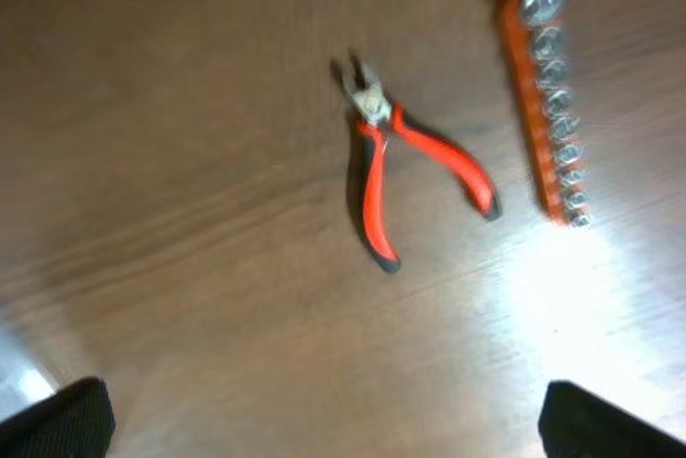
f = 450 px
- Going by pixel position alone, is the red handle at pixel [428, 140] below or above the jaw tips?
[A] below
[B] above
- B
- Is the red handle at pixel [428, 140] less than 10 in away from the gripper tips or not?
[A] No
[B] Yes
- B
